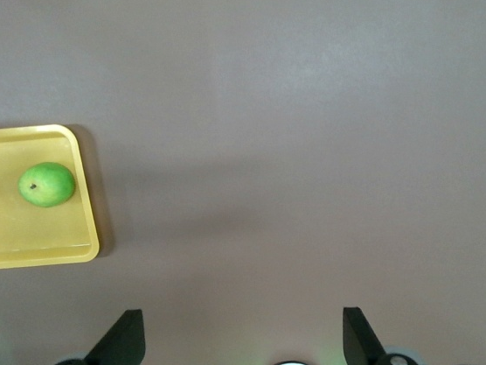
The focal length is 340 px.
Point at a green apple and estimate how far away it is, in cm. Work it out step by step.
Position in the image: (47, 185)
Endpoints: (36, 164), (56, 204)
Apparent span = sqrt((56 - 36)^2 + (204 - 164)^2) = 45 px
Real span ≈ 7.7 cm
Distance = focal length * real span / apparent span = 340 * 7.7 / 45 = 58.2 cm
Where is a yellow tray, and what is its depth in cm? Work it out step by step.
Position in the image: (25, 234)
Endpoints: (31, 127), (42, 265)
Apparent span = sqrt((42 - 31)^2 + (265 - 127)^2) = 138 px
Real span ≈ 26.6 cm
Distance = focal length * real span / apparent span = 340 * 26.6 / 138 = 65.5 cm
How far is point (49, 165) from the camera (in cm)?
60.0
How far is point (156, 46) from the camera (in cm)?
58.6
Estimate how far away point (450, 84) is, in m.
0.59
